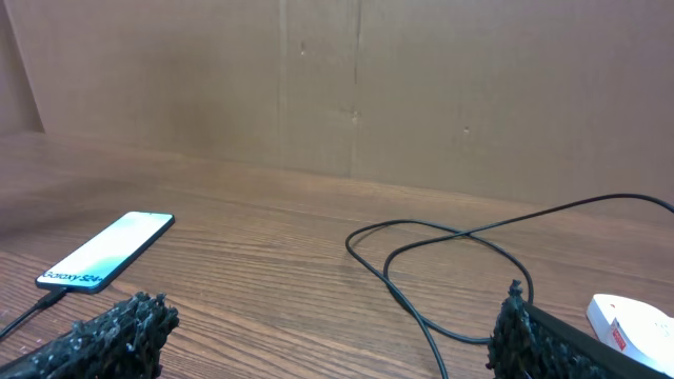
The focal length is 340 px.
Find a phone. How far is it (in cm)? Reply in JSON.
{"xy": [95, 263], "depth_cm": 39.2}
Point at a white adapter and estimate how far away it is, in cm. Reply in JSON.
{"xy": [633, 326], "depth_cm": 29.6}
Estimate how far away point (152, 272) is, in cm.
39.5
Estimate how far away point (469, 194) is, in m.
0.610
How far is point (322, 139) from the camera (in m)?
0.659
